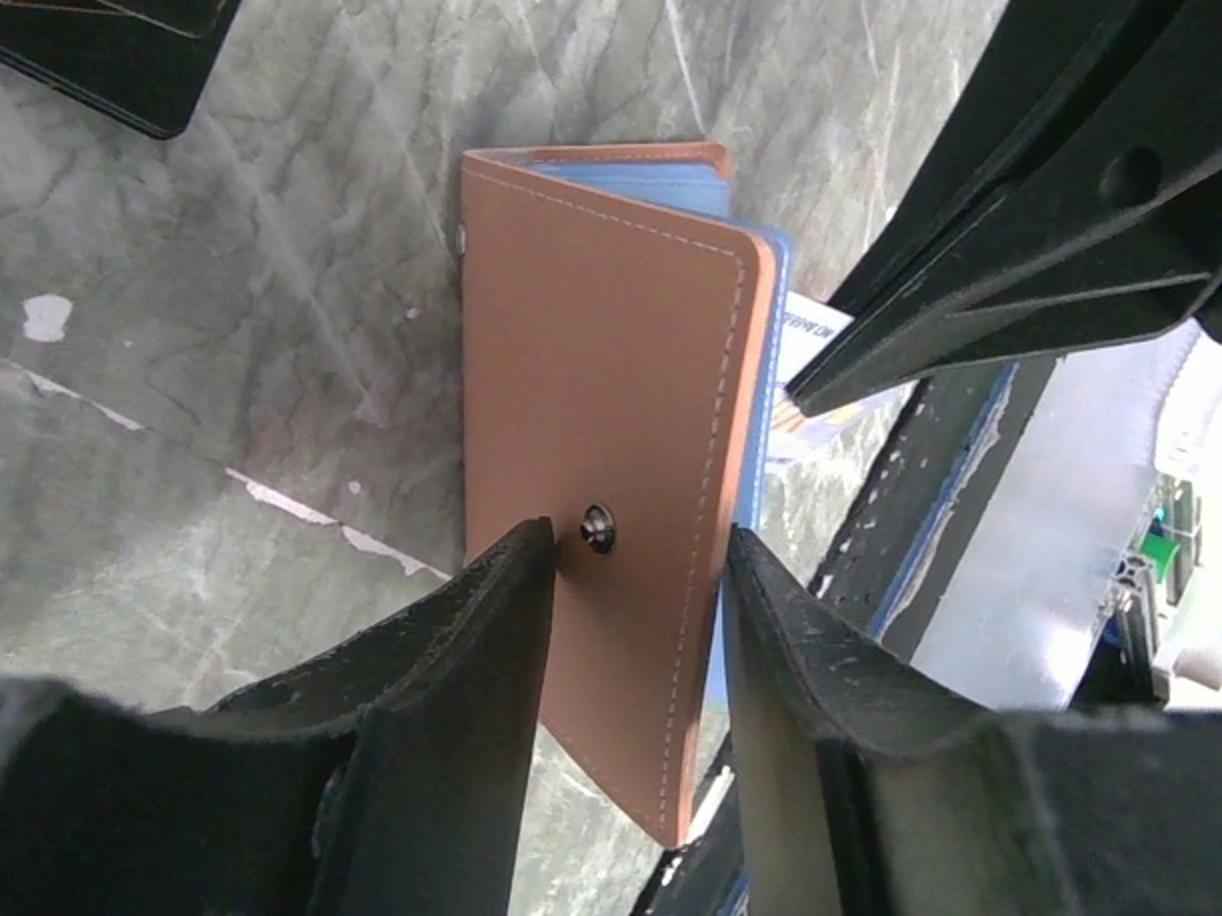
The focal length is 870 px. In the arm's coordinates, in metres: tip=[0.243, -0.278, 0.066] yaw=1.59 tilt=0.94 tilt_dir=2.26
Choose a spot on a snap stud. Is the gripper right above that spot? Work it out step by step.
Snap stud: at (597, 533)
Where the gripper would land: (616, 533)
Gap right in the picture ≈ -0.005 m
Gap up in the picture ≈ 0.001 m
Picture right, in the arm's axes = (cos(yaw), sin(yaw)) = (cos(1.59), sin(1.59)) = (-0.019, 1.000)
Picture up, in the arm's axes = (-sin(yaw), cos(yaw)) = (-1.000, -0.019)
Move = gap right · picture right + gap up · picture up = -0.005 · (-0.019, 1.000) + 0.001 · (-1.000, -0.019) = (-0.001, -0.005) m
Goal = tip + move = (0.243, -0.278) + (-0.001, -0.005) = (0.242, -0.283) m
Length of the move = √((-0.001)² + (-0.005)²) = 0.005 m
Lined up (within 0.02 m)? 0.005 < 0.02, so yes
